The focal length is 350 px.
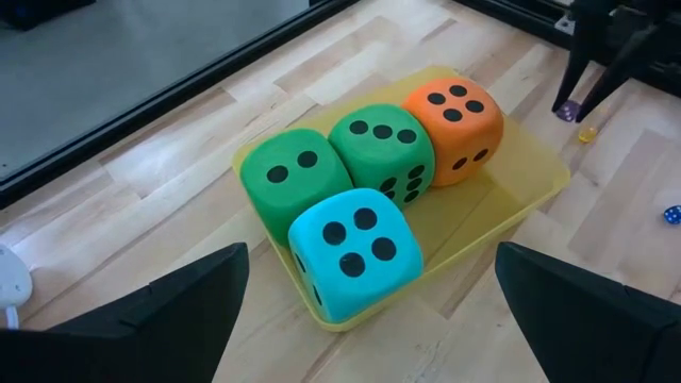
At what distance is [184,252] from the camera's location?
13.06 inches

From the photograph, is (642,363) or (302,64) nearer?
(642,363)

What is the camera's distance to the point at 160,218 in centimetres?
35.3

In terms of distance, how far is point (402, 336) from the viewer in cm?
28.9

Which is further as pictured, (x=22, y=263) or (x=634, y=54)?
(x=22, y=263)

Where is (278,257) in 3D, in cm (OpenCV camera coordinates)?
(-6.2, 6.1, 32.8)

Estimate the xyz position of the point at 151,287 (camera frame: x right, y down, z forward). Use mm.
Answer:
(-41, 20, 73)

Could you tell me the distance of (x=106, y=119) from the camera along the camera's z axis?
407 mm

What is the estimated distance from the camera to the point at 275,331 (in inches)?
11.51

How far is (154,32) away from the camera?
2.098m

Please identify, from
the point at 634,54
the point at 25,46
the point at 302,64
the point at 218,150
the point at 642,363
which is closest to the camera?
the point at 642,363

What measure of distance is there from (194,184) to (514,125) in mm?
377

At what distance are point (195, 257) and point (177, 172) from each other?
0.110 metres

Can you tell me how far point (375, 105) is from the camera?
0.321 metres

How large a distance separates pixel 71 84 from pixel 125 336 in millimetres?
2393

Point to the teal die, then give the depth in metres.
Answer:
[351, 247], 0.237 metres

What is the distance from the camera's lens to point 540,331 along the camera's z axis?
87 mm

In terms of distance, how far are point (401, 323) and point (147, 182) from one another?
0.305 metres
